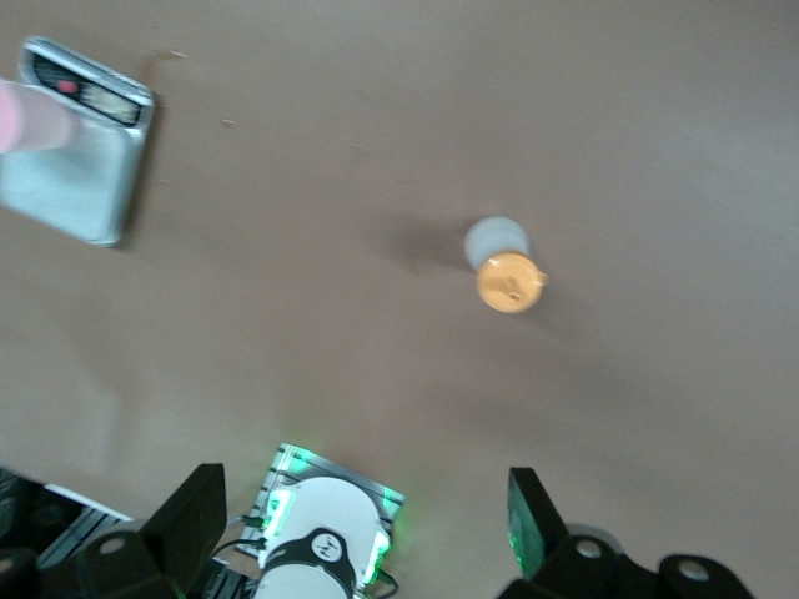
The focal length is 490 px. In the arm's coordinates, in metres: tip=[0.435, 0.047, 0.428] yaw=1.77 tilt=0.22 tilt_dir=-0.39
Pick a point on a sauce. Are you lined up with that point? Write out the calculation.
Sauce: at (506, 268)
Going straight down, the gripper lands at: (434, 245)
Error right in the image ≈ 0.069 m
Error up in the image ≈ 0.010 m (as if seen from straight overhead; perspective puts the point's pixel below the landing spot)
Image right, in the arm's axes = (cos(yaw), sin(yaw)) = (cos(1.77), sin(1.77)) = (-0.198, 0.980)
Image up, in the arm's axes = (-sin(yaw), cos(yaw)) = (-0.980, -0.198)
Move = error right · image right + error up · image up = 0.069 · (-0.198, 0.980) + 0.010 · (-0.980, -0.198) = (-0.023, 0.066) m
New position = tip + move = (0.435, 0.047) + (-0.023, 0.066) = (0.412, 0.113) m
Length of the move = √((-0.023)² + 0.066²) = 0.070 m
Lined up (within 0.02 m)? 0.070 ≥ 0.02, so no
